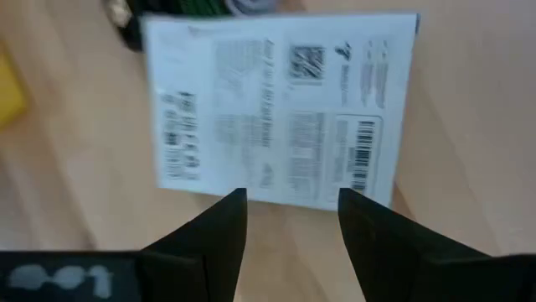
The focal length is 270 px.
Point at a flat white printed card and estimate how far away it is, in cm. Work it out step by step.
Position in the image: (280, 113)
Edge pixels: (153, 111), (404, 111)
Size in the image = 404 - 153 = 251 px
Actual size ≈ 10.9 cm
Distance = focal length · actual size / size in the image = 270 · 10.9 / 251 = 11.7 cm
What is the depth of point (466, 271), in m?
0.05
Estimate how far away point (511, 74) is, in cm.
11.4
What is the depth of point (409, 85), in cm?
12.5
